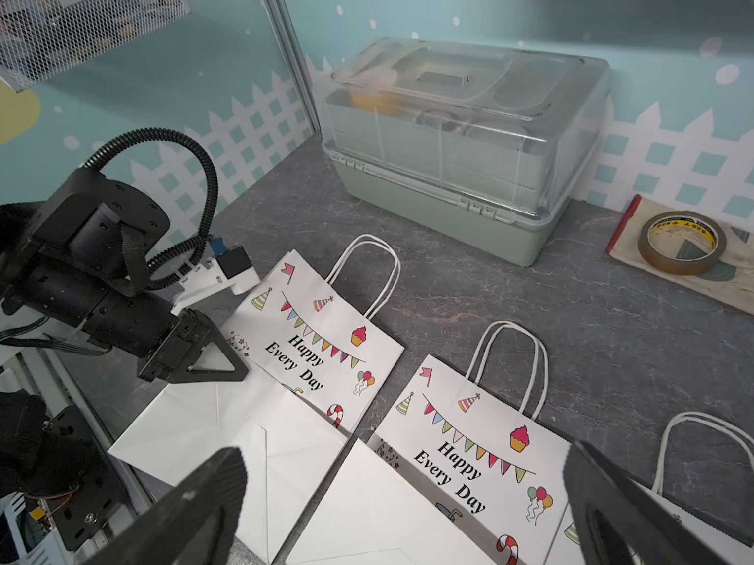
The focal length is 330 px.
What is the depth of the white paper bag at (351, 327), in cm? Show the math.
True size: about 20.2 cm
Endpoints: (273, 268), (396, 361)
Size in the image = sqrt((396 - 273)^2 + (361 - 268)^2) = 154 px
Distance = focal length * true size / size in the image = 330 * 20.2 / 154 = 43.3 cm
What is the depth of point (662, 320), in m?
0.45
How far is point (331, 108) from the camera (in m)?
0.54
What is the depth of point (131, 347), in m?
0.32
